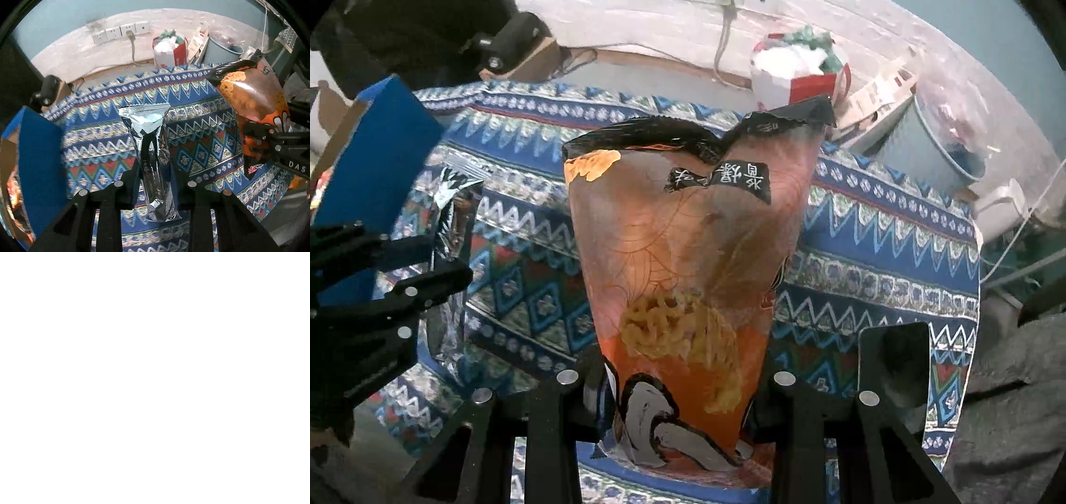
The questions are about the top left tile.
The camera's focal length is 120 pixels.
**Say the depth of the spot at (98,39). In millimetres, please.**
Maybe 482 mm.

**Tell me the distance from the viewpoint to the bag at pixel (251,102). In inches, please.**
It's 3.6 in away.

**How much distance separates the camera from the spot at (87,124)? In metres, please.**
Its depth is about 0.202 m.

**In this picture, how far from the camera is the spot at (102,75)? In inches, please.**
I'd say 29.2 in.

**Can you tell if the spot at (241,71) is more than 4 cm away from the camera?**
yep

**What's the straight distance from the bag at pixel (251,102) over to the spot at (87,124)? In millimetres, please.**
About 256 mm, straight-line.

